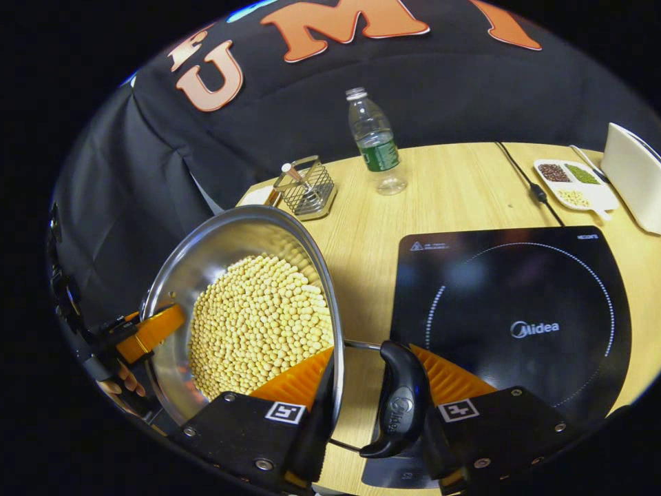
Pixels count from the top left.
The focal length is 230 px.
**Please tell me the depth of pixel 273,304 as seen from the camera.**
19.2 cm

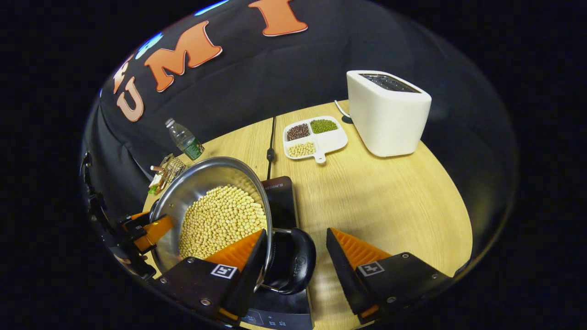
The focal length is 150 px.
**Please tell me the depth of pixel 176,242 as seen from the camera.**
19.2 cm

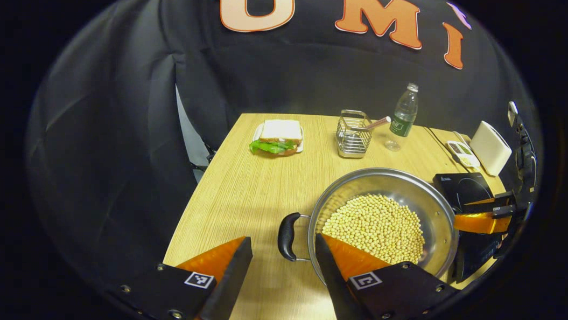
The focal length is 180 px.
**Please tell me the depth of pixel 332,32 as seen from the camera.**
36.9 cm

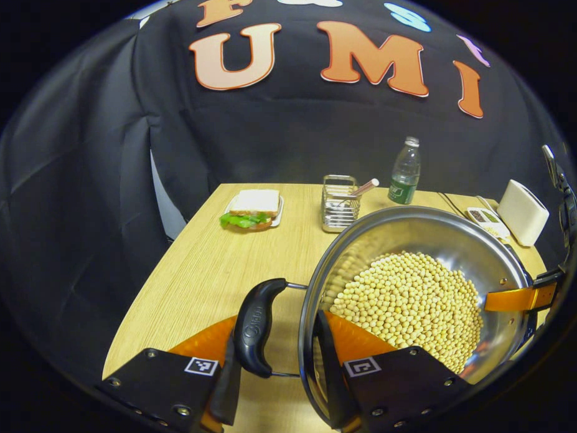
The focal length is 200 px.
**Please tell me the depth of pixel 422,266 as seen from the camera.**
19.3 cm

